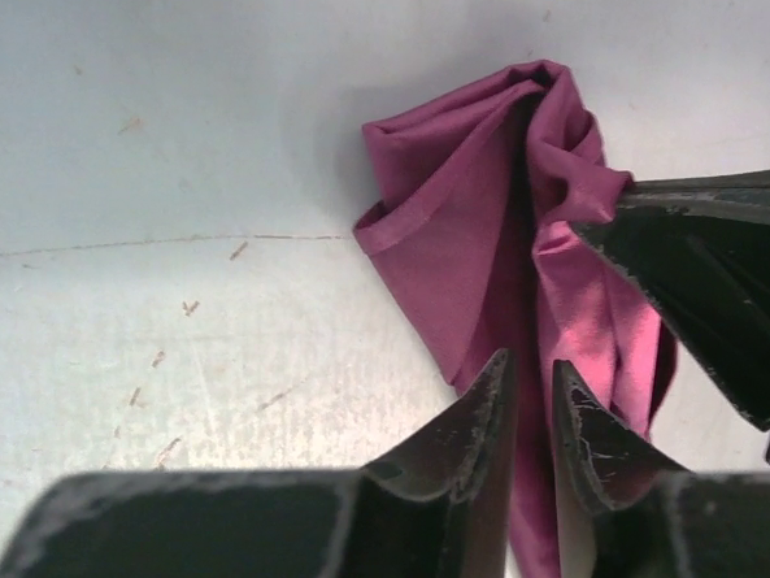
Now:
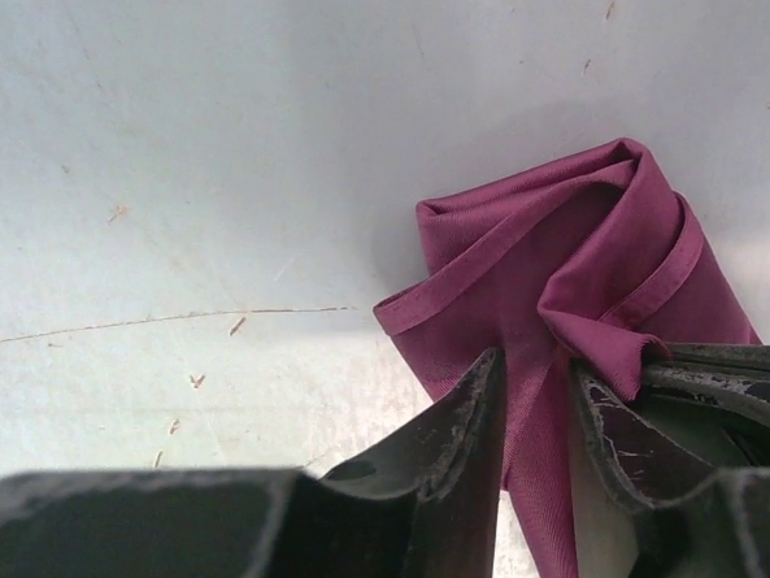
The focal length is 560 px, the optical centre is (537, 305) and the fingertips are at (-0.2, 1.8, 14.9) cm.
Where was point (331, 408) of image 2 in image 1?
[315, 334]
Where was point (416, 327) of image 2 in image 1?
[392, 248]
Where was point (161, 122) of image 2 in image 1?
[190, 38]
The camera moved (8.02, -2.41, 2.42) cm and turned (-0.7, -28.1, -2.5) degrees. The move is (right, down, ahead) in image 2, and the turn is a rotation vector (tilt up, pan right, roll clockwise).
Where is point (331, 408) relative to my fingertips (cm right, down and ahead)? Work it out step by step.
Same point in image 1: (315, 334)
Lens distortion: small
Without the rotation = (315, 334) rotated by (0.7, 28.1, 2.5) degrees = (600, 322)
Disparity in x = 600 − 331 = 269 px
Pixels from centre = 600 − 537 = 63 px
Depth = (focal length × move right − pixels from centre × move ahead) ÷ disparity = (560 × 8.02 − 63 × 2.42) ÷ 269 = (4491.2 − 152.46) ÷ 269 = 4338.74 ÷ 269 = 16.1 cm
Right of the camera = (x − centre x) × depth ÷ focal length = (331 − 537) × 16.1 ÷ 560 = -5.9 cm
Down from the camera = (y − centre y) × depth ÷ focal length = (408 − 305) × 16.1 ÷ 560 = 3.0 cm
Offset = (right, down, depth) − fingertips = (-5.9, 3.0, 16.1) − (-0.2, 1.8, 14.9) = (-5.7, 1.2, 1.2) cm
Between the fingers? no
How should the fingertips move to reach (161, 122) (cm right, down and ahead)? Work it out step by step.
Same point in image 1: (190, 38)
Lens distortion: small
Without the rotation = (190, 38) rotated by (0.7, 28.1, 2.5) degrees = (510, 62)
Disparity in x = 510 − 161 = 349 px
Pixels from centre = 510 − 537 = -27 px
Depth = (focal length × move right − pixels from centre × move ahead) ÷ disparity = (560 × 8.02 − (-27) × 2.42) ÷ 349 = (4491.2 − (-65.34)) ÷ 349 = 4556.54 ÷ 349 = 13.1 cm
Right of the camera = (x − centre x) × depth ÷ focal length = (161 − 537) × 13.1 ÷ 560 = -8.8 cm
Down from the camera = (y − centre y) × depth ÷ focal length = (122 − 305) × 13.1 ÷ 560 = -4.3 cm
Offset = (right, down, depth) − fingertips = (-8.8, -4.3, 13.1) − (-0.2, 1.8, 14.9) = (-8.6, -6.1, -1.8) cm
Between the fingers? no
